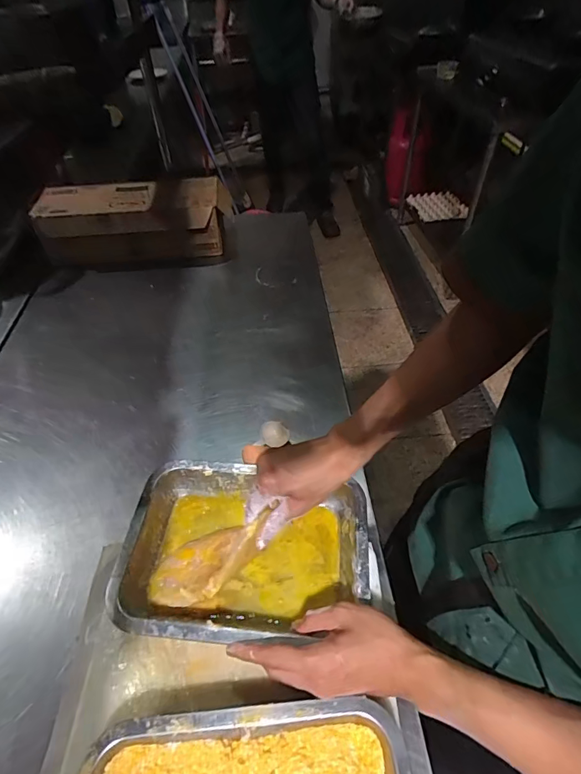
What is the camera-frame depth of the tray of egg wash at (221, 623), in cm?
47.6
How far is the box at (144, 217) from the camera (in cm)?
93.5
